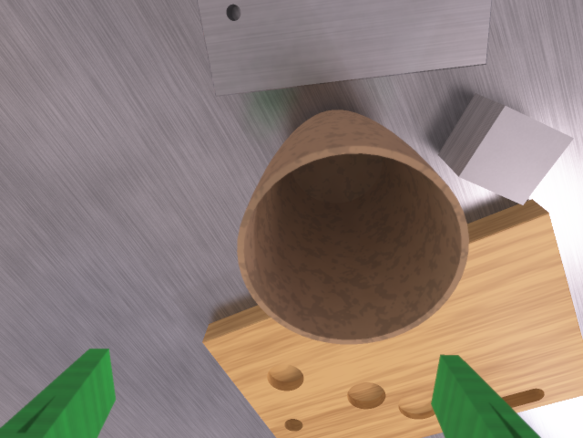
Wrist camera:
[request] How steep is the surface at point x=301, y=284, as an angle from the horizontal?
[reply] 87 degrees
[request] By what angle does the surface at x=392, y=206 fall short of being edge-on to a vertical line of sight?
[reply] 7 degrees
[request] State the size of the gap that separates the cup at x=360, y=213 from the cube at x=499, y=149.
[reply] 2.2 cm
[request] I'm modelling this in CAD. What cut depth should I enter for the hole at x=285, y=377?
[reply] 0.7 cm
